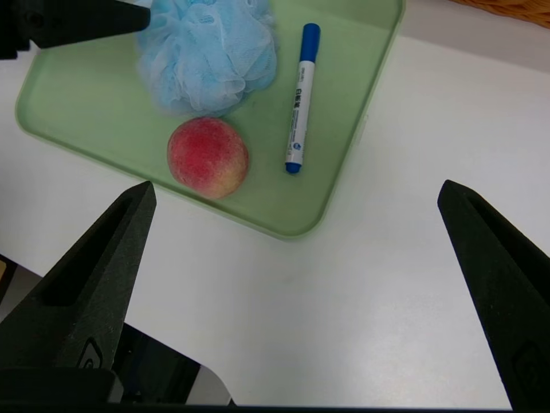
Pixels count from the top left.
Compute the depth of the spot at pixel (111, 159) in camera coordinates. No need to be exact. 16 in
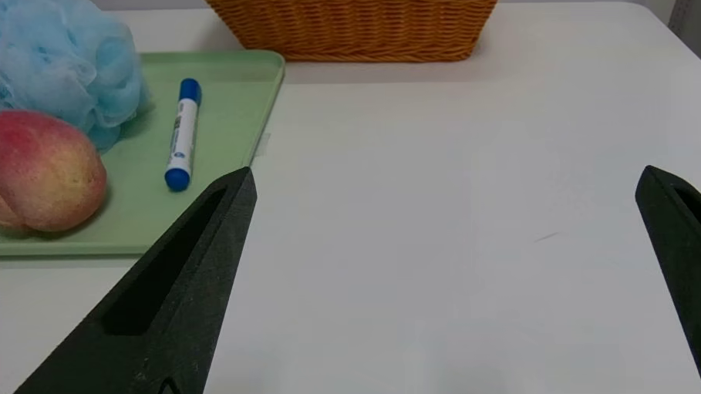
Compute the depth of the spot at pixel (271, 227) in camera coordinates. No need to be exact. 13 in
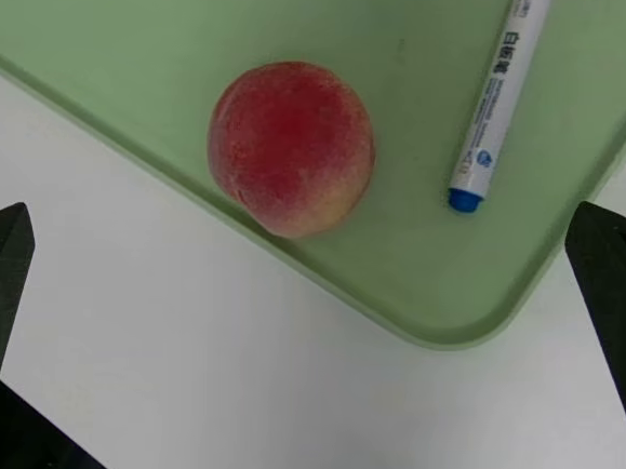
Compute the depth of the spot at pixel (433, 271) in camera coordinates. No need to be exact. 13 in
